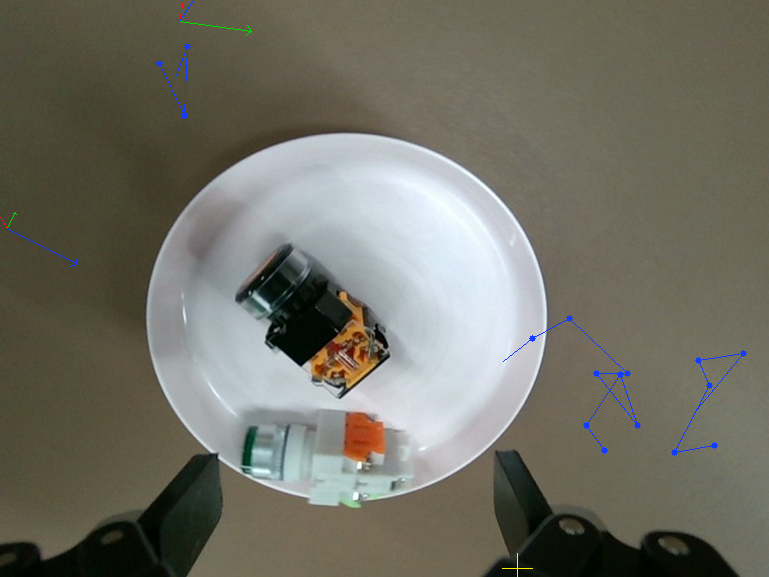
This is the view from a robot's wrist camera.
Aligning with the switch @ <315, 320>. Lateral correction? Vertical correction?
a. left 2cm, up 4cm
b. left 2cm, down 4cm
a

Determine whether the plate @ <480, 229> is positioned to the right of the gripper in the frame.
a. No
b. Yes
b

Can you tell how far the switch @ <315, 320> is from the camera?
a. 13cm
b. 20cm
b

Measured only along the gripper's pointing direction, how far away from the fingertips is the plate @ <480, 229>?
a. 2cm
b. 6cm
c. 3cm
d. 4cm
b

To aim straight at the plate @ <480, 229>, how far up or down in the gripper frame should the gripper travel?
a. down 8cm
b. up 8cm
b

